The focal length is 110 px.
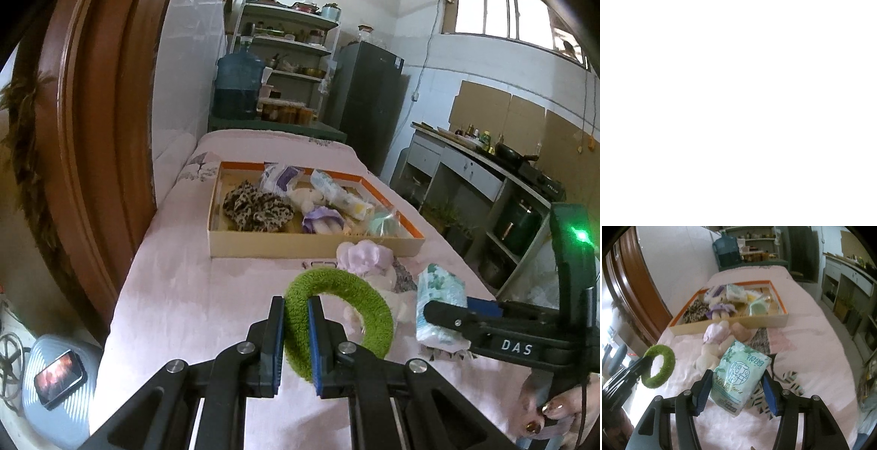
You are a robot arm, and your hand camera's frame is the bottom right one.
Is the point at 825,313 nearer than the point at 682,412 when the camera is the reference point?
No

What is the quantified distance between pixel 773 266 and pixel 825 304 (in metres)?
1.120

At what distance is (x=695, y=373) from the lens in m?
0.180

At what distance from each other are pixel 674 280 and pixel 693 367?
414 mm

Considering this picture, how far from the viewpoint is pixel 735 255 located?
0.901 m

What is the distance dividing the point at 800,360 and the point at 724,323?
150 millimetres

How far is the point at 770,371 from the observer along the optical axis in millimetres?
161

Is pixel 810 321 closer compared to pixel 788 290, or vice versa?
pixel 810 321

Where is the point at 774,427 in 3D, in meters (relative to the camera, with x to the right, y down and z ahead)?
(0.049, 0.113, 0.104)

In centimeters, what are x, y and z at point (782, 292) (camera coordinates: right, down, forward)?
(15.9, -18.2, 32.3)

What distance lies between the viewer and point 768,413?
0.391 feet

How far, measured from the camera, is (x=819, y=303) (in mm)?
1108

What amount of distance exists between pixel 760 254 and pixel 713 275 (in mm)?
660

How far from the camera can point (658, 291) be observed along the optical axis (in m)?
0.271

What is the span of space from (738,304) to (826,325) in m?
0.247

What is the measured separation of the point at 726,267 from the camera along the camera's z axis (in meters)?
0.975

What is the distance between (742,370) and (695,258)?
2.479 ft

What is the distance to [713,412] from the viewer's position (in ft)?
0.430

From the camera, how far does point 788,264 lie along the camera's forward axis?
85.4 cm

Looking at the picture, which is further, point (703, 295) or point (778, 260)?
point (778, 260)

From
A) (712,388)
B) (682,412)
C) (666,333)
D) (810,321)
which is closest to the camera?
(682,412)

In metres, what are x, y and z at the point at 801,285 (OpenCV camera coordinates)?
(1.225, -1.132, 1.560)

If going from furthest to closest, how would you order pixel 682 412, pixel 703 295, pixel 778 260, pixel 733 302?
pixel 778 260, pixel 703 295, pixel 733 302, pixel 682 412
